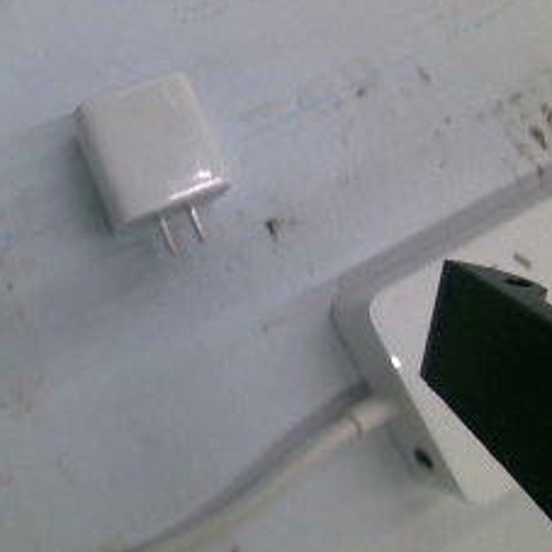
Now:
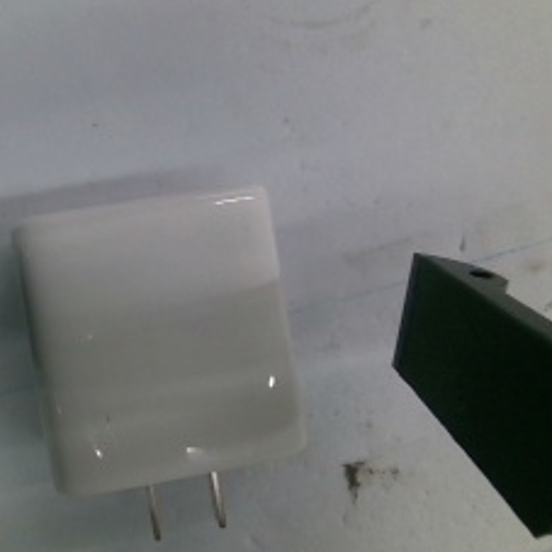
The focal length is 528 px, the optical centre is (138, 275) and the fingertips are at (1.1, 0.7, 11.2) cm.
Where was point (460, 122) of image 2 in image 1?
[282, 41]
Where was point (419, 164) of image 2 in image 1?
[266, 65]
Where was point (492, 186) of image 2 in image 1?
[306, 69]
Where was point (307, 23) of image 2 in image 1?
[193, 7]
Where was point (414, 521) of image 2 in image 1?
[310, 247]
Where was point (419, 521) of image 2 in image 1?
[313, 247]
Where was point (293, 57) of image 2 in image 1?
[189, 24]
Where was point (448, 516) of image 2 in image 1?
[327, 241]
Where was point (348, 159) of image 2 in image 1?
[229, 68]
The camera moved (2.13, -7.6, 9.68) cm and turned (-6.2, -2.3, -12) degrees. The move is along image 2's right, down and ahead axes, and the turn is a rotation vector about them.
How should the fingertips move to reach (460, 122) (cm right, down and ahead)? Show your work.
Match in image 1: (282, 41)
Lens distortion: small
Corrected for the turn = (282, 41) rotated by (6.2, 2.3, 12) degrees = (368, 6)
Disparity in y = 6 - 122 = -116 px
Pixels from centre = 6 - 275 = -269 px
Depth = (focal length · move down - pixels from centre · move ahead) / disparity = (528 · (-7.6) - (-269) · 9.68) / (-116) = (-4012.8 - (-2603.92)) / (-116) = -1408.88 / (-116) = 12.1 cm
Right of the camera = (x - centre x) · depth / focal length = (460 - 138) · 12.1 / 528 = 7.4 cm
Down from the camera = (y - centre y) · depth / focal length = (122 - 275) · 12.1 / 528 = -3.5 cm
Offset = (right, down, depth) - fingertips = (7.4, -3.5, 12.1) - (1.1, 0.7, 11.2) = (6.3, -4.2, 0.9) cm
Between the fingers? no
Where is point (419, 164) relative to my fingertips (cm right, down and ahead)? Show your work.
Match in image 1: (266, 65)
Lens distortion: small
Corrected for the turn = (266, 65) rotated by (6.2, 2.3, 12) degrees = (345, 29)
Disparity in y = 29 - 164 = -135 px
Pixels from centre = 29 - 275 = -246 px
Depth = (focal length · move down - pixels from centre · move ahead) / disparity = (528 · (-7.6) - (-246) · 9.68) / (-135) = (-4012.8 - (-2381.28)) / (-135) = -1631.52 / (-135) = 12.1 cm
Right of the camera = (x - centre x) · depth / focal length = (419 - 138) · 12.1 / 528 = 6.4 cm
Down from the camera = (y - centre y) · depth / focal length = (164 - 275) · 12.1 / 528 = -2.5 cm
Offset = (right, down, depth) - fingertips = (6.4, -2.5, 12.1) - (1.1, 0.7, 11.2) = (5.3, -3.2, 0.9) cm
Between the fingers? no
